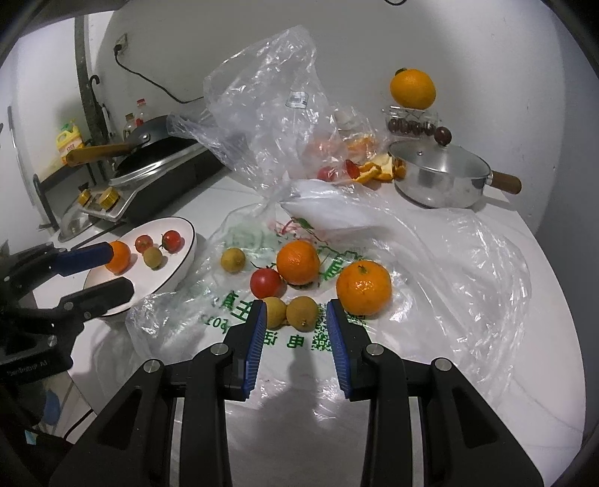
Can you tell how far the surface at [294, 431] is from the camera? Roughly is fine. 4 in from the camera.
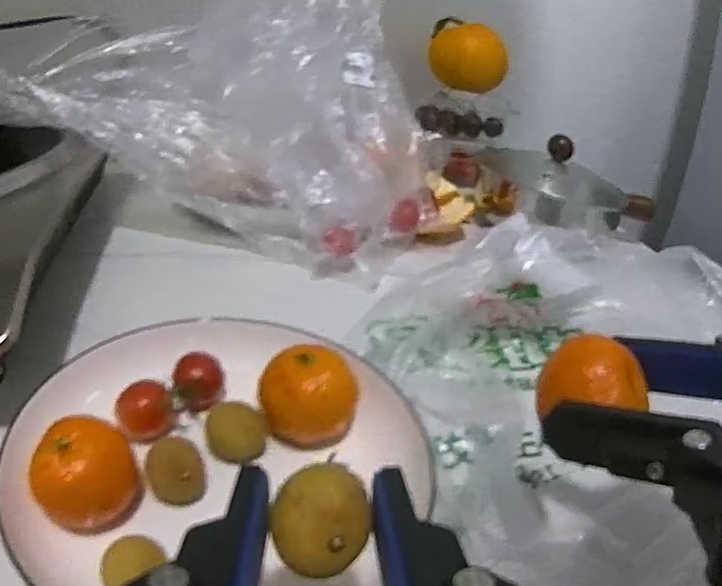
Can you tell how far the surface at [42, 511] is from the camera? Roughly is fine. 6 in from the camera.
